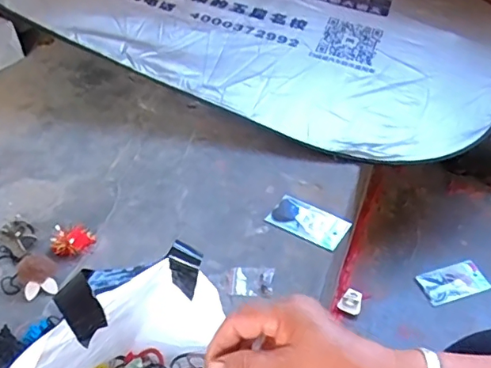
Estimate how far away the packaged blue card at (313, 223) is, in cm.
89.0
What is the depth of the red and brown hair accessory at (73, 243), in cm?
82.9
